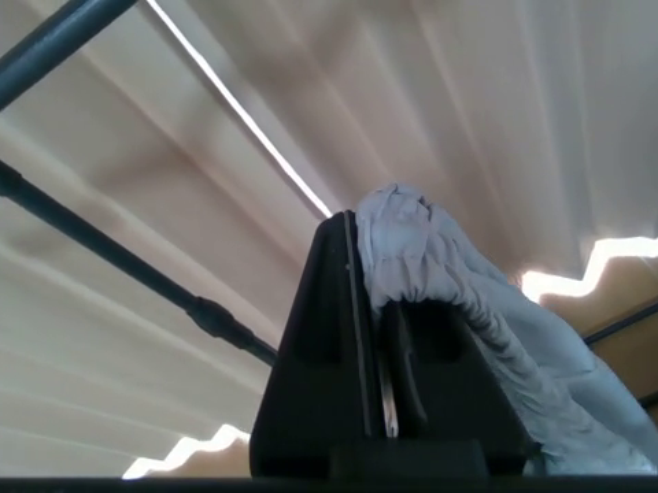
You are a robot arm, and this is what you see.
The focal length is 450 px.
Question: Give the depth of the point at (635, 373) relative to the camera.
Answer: 41.2 in.

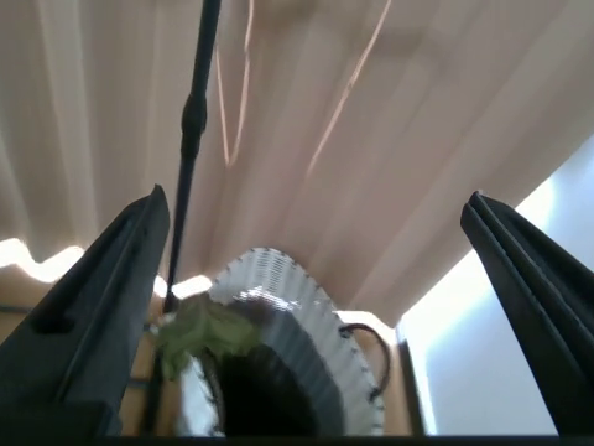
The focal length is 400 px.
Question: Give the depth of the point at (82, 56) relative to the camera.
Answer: 31.3 in.

